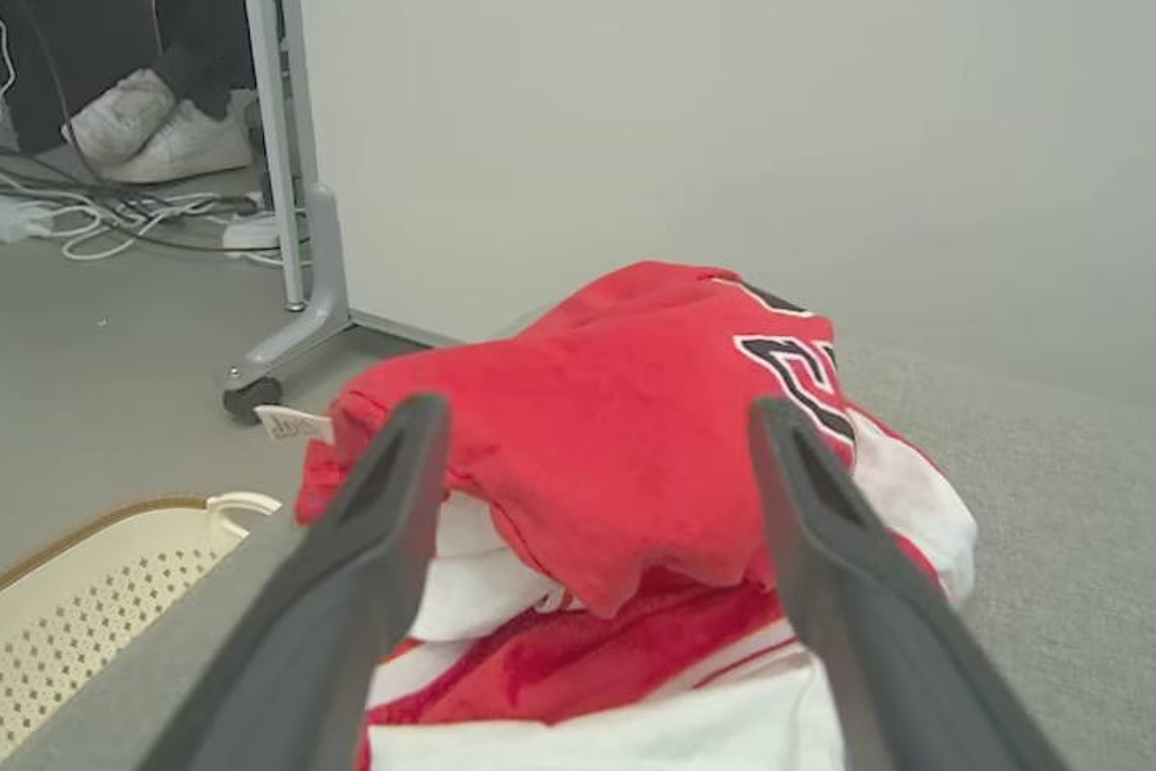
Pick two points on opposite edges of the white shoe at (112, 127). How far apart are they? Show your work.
Real size ≈ 20.2 cm
Edge pixels: (84, 156), (159, 80)
Apparent size = √((159 - 84)² + (156 - 80)²) = 107 px
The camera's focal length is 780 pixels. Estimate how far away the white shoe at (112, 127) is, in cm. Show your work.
Depth = focal length · real size / apparent size = 780 · 20.2 / 107 = 147.3 cm
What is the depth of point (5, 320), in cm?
111.2
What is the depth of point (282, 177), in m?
1.03
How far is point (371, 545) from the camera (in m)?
0.08
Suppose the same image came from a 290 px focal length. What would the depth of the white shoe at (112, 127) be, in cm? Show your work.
Depth = focal length · real size / apparent size = 290 · 20.2 / 107 = 54.7 cm
